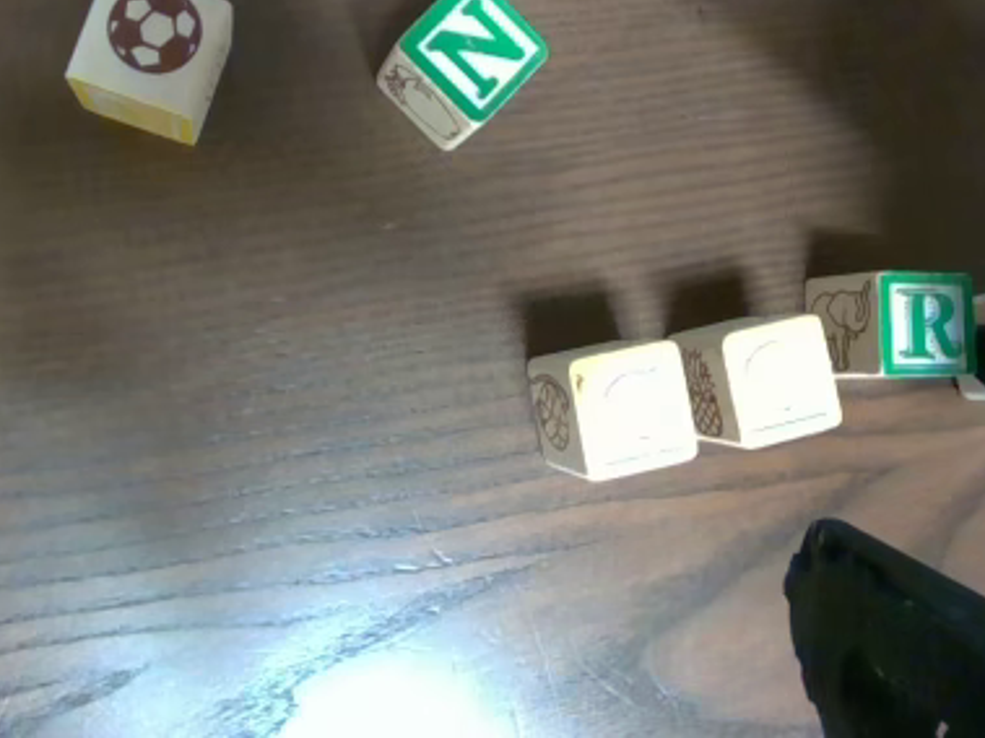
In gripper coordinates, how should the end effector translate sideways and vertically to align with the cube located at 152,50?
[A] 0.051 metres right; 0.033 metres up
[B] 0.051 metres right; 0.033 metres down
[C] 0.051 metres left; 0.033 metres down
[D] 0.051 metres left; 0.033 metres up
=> [D] 0.051 metres left; 0.033 metres up
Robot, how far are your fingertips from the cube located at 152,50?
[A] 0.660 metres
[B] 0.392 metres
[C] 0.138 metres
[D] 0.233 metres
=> [C] 0.138 metres
